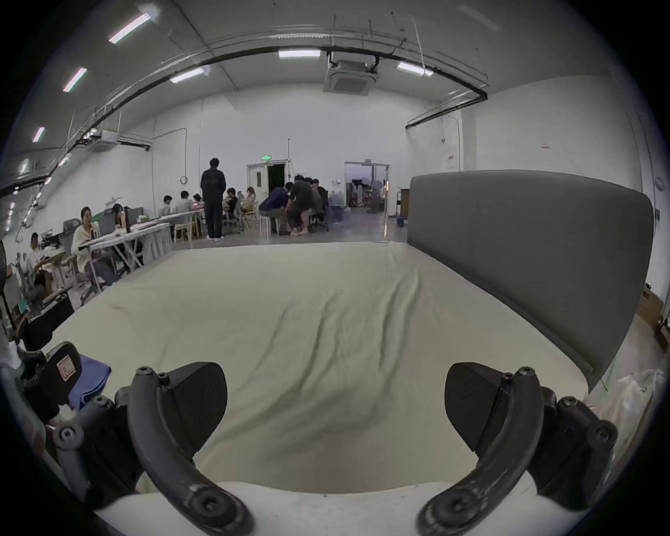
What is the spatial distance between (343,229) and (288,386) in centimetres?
477.2

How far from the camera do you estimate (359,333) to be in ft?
1.632

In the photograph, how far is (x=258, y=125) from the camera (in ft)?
18.086

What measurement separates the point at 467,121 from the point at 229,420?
915.1cm

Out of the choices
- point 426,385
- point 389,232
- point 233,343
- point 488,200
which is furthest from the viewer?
point 389,232

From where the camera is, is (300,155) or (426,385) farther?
(300,155)

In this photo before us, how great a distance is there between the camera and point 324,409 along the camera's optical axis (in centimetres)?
29.3

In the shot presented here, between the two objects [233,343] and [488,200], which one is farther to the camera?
[488,200]

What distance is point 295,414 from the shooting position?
27.8 centimetres

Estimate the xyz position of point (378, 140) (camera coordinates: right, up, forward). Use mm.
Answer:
(1599, 4707, 6244)

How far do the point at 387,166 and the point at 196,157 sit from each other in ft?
23.544

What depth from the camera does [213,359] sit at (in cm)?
37.9

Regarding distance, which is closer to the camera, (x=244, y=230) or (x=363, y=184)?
(x=244, y=230)

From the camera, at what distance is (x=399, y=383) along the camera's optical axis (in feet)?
1.116

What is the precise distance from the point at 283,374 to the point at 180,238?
5661mm

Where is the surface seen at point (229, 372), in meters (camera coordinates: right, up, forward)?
(-0.229, -0.225, 0.352)

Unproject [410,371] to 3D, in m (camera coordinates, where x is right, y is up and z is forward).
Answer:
(0.161, -0.221, 0.368)

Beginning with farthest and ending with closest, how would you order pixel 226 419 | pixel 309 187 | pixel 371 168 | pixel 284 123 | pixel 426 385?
pixel 371 168
pixel 284 123
pixel 309 187
pixel 426 385
pixel 226 419

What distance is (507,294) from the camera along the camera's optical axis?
1.854 ft

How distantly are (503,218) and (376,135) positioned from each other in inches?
289.86

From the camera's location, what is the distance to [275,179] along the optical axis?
20.957 feet

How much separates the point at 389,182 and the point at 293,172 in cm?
354.5

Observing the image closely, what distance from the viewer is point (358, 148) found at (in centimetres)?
630.6
